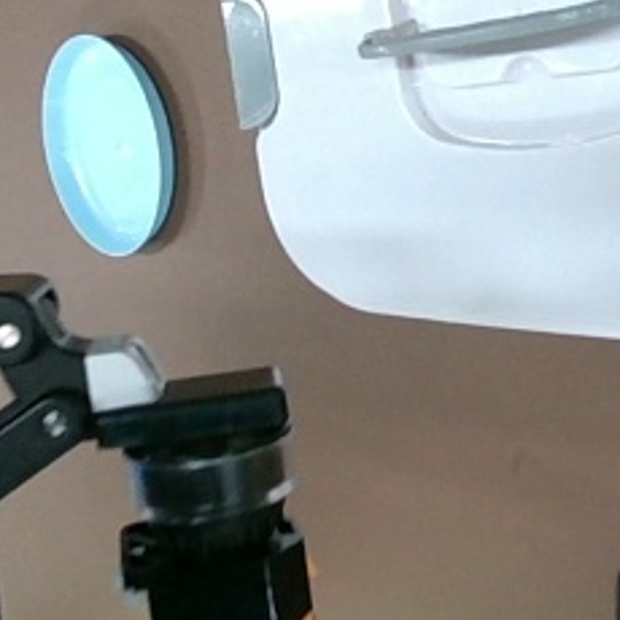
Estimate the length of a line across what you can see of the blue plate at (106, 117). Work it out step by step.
Real size ≈ 18.2 cm
Edge pixels: (109, 41), (109, 254)
Size in pixels = 254 − 41 = 213 px
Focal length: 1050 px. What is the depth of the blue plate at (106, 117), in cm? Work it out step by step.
Distance from the camera = focal length × real size ÷ size in pixels = 1050 × 18.2 ÷ 213 = 89.7 cm
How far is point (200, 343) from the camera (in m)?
0.841
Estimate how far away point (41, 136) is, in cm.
96.6
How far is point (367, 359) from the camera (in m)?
0.699
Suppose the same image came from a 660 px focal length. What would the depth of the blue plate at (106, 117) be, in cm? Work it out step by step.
Distance from the camera = focal length × real size ÷ size in pixels = 660 × 18.2 ÷ 213 = 56.4 cm
